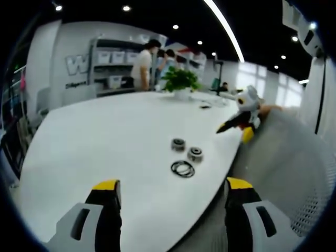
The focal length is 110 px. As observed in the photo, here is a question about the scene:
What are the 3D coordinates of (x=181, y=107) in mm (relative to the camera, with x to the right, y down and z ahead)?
(79, -150, 760)

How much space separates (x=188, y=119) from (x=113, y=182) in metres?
0.483

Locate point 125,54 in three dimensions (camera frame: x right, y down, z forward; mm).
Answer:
(-932, -1541, 1787)

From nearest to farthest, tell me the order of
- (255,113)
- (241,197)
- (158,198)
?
1. (241,197)
2. (158,198)
3. (255,113)

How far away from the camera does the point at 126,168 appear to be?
22.4cm

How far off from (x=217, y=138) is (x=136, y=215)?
1.179 feet

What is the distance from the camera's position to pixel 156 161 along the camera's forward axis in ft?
0.848

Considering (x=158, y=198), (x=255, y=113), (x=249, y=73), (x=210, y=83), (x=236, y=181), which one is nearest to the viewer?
(x=236, y=181)

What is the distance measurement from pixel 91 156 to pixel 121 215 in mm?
182

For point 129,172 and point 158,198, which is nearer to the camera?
point 158,198

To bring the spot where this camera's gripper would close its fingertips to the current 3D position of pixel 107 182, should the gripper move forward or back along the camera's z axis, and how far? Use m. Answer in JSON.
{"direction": "back", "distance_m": 0.029}

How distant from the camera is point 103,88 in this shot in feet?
7.340

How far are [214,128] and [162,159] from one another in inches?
12.20

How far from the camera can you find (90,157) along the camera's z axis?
0.231 metres

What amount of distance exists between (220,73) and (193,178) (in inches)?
89.61

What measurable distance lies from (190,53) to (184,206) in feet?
13.124

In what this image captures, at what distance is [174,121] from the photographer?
50.2 cm

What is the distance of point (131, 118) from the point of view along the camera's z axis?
19.51 inches

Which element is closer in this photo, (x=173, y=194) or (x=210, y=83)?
(x=173, y=194)

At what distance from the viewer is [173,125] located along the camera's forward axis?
1.519 feet

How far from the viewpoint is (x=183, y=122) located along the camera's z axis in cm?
50.2

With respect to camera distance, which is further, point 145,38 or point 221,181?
point 145,38

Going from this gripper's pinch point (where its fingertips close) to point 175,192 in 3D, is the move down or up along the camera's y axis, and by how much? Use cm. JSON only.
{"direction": "down", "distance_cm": 6.0}

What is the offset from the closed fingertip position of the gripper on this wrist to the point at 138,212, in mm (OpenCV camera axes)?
(-55, 76, 23)

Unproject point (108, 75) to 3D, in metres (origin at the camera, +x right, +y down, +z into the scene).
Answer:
(-1.514, -1.300, 2.198)

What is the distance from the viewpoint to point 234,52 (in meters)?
3.507

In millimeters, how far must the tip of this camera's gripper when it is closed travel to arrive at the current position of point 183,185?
104
